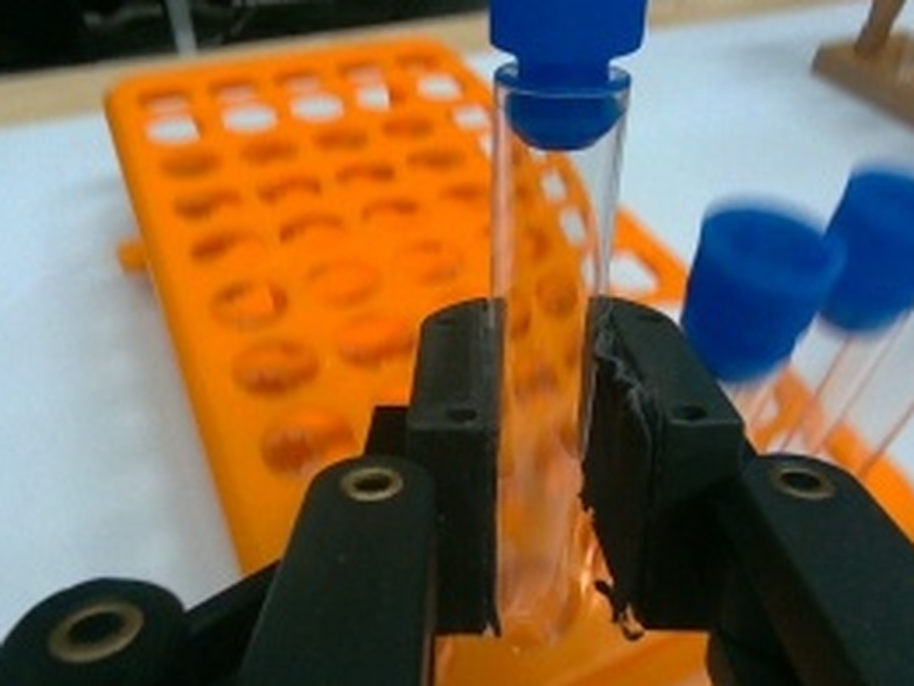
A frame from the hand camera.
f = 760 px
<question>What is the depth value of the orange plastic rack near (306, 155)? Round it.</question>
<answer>23 cm</answer>
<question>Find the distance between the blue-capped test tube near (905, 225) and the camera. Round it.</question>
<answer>9 cm</answer>
